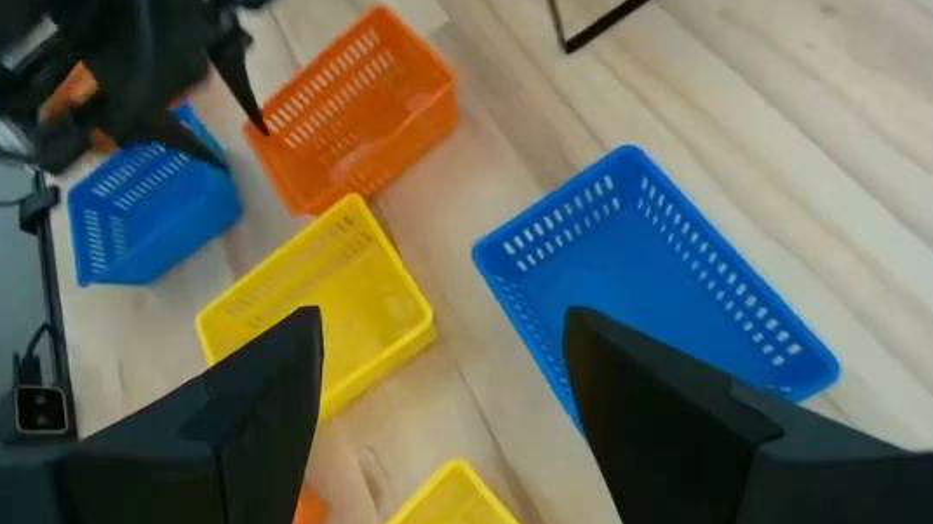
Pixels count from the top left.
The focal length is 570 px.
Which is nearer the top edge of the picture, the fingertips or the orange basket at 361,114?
The orange basket at 361,114
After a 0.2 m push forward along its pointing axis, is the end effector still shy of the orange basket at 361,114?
Yes
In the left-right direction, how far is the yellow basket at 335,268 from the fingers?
Left 5.8 cm
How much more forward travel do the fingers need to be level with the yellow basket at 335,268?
29.7 cm
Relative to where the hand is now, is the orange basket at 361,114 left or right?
Left
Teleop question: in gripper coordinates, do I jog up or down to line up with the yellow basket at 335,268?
Down
